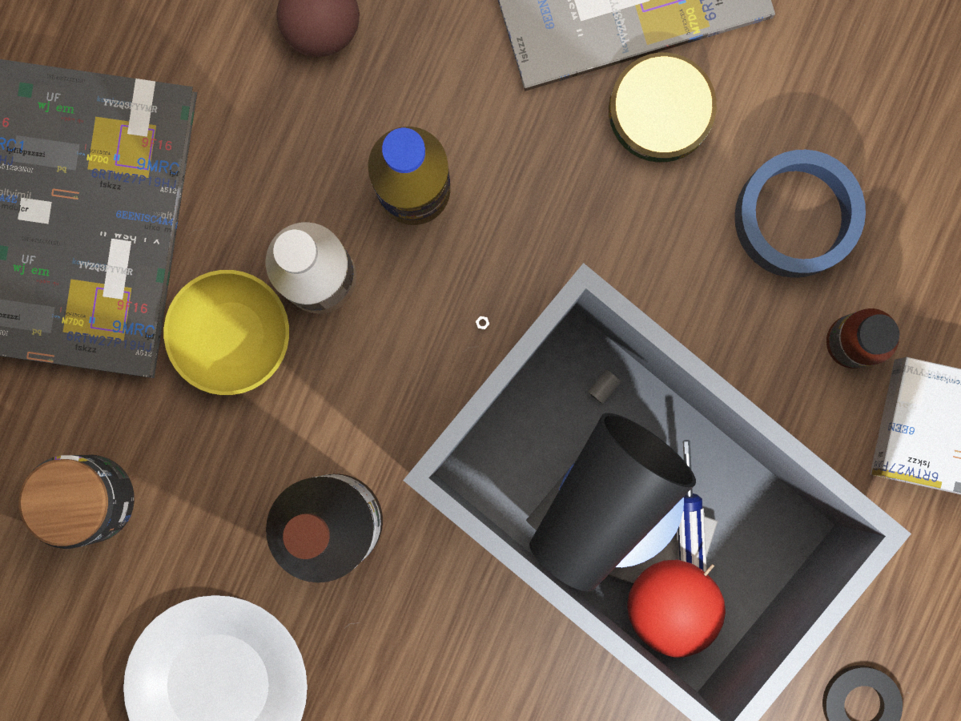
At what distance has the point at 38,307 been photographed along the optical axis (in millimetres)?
1704

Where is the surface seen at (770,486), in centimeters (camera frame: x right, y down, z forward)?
(23.4, 10.2, 172.3)

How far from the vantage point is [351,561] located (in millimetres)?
1527

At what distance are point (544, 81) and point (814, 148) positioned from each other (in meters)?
0.226

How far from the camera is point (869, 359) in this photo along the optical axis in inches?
64.58

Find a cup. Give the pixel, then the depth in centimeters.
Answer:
(609,501), 151.2 centimeters

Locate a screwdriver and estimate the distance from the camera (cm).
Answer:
(692, 525), 166.9 cm

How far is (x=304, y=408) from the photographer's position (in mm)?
1728

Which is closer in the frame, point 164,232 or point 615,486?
point 615,486

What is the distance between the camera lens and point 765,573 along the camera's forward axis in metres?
1.720

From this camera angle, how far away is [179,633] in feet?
5.614

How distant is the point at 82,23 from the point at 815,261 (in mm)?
624

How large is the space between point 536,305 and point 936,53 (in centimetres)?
38.6

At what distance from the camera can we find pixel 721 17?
1725 mm

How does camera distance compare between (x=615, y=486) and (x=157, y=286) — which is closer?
(x=615, y=486)

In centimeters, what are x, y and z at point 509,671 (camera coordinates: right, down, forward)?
(2.4, 25.1, 172.0)

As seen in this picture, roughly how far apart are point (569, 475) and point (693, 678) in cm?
26.8

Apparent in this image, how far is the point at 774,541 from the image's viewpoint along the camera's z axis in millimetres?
1721
